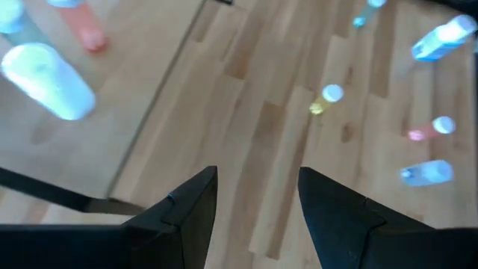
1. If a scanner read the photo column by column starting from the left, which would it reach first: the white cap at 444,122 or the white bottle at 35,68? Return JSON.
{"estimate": "the white bottle"}
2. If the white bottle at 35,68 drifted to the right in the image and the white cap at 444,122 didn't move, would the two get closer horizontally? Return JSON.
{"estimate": "yes"}
